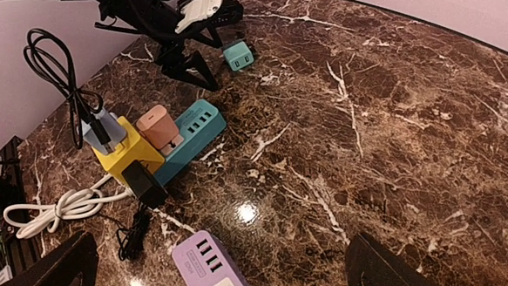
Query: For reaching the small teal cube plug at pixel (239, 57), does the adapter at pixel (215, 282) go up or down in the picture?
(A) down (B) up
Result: B
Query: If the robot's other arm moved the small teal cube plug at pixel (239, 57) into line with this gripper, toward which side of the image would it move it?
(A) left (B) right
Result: A
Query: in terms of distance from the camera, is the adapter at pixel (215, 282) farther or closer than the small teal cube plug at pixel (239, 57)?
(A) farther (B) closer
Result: B
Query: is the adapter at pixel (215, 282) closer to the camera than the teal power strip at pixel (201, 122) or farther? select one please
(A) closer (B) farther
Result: A
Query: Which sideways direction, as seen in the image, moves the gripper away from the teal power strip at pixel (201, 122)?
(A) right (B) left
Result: A
